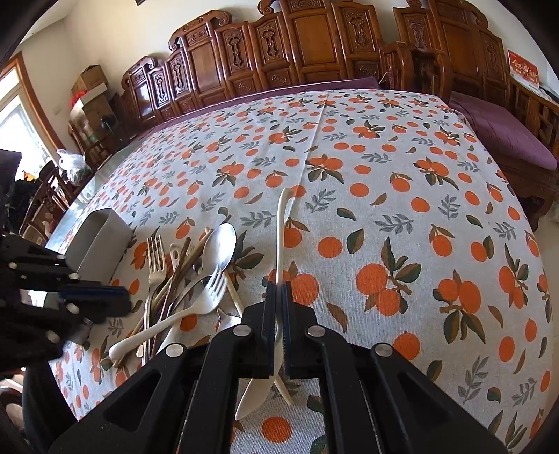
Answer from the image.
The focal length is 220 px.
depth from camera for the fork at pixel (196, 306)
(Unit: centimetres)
approx. 17.5 centimeters

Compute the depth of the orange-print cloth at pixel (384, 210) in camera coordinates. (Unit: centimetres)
approx. 18.8 centimeters

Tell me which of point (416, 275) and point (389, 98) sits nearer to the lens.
point (416, 275)

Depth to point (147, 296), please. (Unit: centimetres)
approx. 19.6 centimeters

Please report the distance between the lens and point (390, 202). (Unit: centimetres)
approx. 19.2 centimeters

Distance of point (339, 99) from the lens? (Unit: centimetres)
approx. 39.8 centimeters

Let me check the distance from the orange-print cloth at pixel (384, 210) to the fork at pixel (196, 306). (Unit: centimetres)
approx. 19.7 centimeters

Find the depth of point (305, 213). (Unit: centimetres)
approx. 21.2 centimeters

